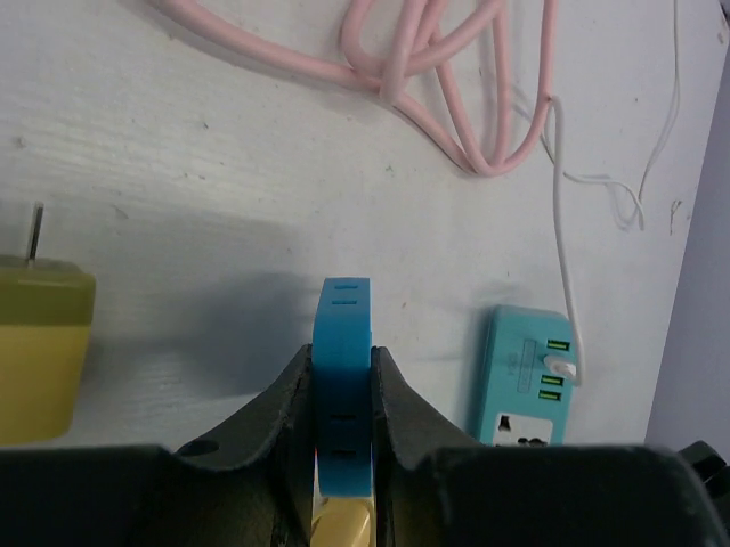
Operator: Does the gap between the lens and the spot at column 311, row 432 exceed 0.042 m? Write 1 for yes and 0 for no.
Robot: 1
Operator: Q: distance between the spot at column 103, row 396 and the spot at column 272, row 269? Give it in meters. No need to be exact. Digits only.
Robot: 0.07
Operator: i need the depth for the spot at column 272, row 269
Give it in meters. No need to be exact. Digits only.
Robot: 0.18
